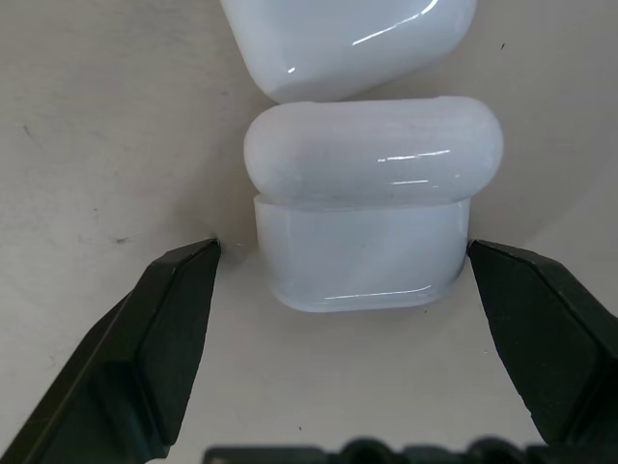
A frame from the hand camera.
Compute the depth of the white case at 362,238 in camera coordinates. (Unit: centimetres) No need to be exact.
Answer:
8
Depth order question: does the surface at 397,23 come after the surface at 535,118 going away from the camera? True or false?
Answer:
false
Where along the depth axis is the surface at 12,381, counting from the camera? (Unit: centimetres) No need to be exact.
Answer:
11
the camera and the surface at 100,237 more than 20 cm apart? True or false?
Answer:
false
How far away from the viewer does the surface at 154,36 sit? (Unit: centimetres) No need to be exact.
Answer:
8
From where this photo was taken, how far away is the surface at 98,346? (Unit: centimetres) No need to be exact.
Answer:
6
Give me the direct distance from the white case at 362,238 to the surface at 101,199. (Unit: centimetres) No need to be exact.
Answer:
6
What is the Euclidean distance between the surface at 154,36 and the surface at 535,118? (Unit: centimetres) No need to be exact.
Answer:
8
